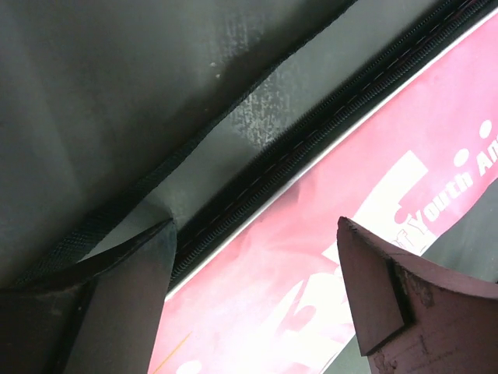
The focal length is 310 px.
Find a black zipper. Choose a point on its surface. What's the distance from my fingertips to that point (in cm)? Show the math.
Where the fingertips would meet: pixel (254, 226), depth ~ 14.9 cm
Black zipper: pixel (281, 161), depth ~ 15.5 cm
Ahead = object depth - fingertip depth = 15.5 - 14.9 = 0.6 cm
Right of the fingertips ~ 1.3 cm
Down from the fingertips ~ -3.2 cm
Distance = sqrt(ahead**2 + right**2 + down**2) = sqrt(0.6**2 + 1.3**2 + (-3.2)**2) = 3.5 cm
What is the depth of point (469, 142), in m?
0.189
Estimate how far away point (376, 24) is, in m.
0.144
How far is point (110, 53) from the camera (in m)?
0.105
